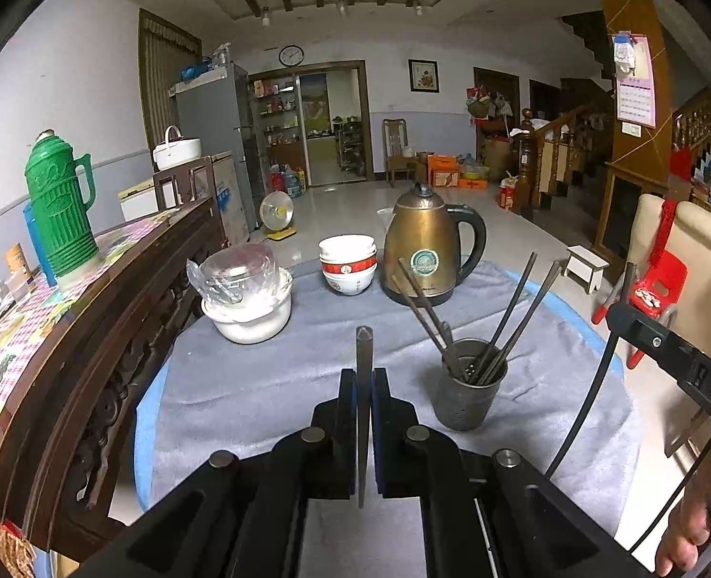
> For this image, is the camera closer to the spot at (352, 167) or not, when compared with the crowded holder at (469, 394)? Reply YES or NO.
NO.
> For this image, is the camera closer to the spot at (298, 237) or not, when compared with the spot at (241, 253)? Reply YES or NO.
NO.
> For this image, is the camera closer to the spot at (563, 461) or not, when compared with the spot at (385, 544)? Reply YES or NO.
NO.
